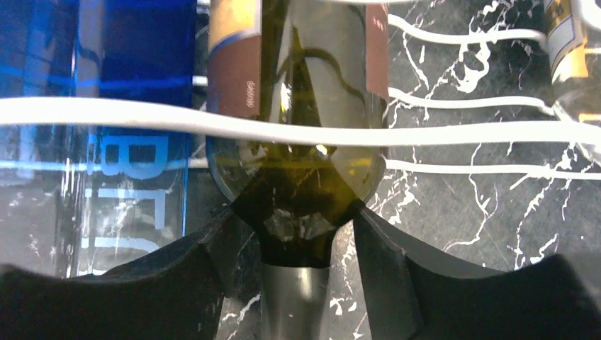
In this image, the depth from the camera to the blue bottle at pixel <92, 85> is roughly 5.7in.
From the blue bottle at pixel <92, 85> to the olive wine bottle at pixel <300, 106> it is 4.4in.
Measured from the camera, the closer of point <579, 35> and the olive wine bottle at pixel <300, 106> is the olive wine bottle at pixel <300, 106>.
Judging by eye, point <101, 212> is 5.6in from the camera.
